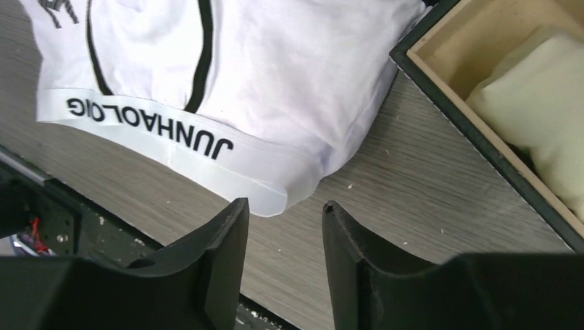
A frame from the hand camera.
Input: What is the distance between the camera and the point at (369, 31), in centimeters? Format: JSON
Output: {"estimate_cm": 16.2}
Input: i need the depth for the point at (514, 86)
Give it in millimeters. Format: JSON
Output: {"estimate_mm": 116}
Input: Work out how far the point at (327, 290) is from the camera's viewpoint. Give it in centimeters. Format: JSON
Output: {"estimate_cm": 23.0}
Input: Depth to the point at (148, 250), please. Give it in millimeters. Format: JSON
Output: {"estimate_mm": 309}
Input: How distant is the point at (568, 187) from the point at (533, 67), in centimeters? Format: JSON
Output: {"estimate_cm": 5.0}
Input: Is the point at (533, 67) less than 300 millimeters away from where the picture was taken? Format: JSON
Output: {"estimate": true}
